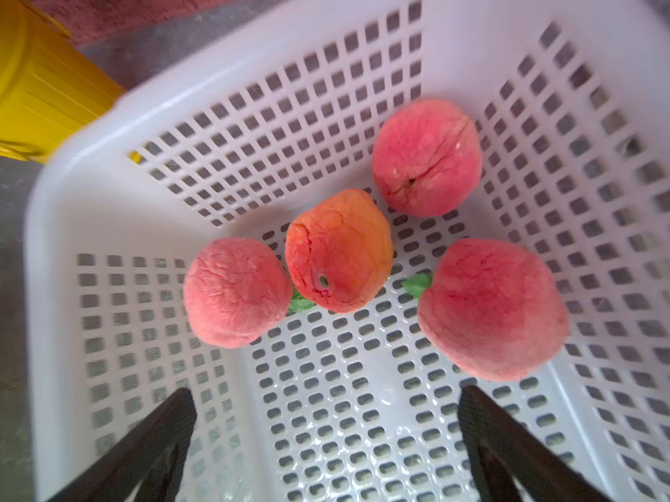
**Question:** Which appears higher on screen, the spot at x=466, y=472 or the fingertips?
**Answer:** In the picture, the fingertips appear higher than the spot at x=466, y=472.

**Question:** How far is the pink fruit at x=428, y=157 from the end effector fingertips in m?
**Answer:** Around 0.121 meters, I'd say.

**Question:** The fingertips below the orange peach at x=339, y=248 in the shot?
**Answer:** Yes.

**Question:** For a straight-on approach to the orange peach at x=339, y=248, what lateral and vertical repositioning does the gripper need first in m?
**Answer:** 0.008 meters right and 0.021 meters up to line up with the orange peach at x=339, y=248.

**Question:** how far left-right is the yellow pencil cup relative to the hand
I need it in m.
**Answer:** Just about 0.199 meters left.

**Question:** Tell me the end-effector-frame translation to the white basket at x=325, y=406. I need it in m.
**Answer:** Go 0.001 meters right, 0.090 meters down and 0.064 meters forward.

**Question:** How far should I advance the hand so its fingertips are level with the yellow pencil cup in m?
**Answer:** About 0.146 meters.

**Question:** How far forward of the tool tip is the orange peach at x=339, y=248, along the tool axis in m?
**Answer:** 0.068 meters or so.

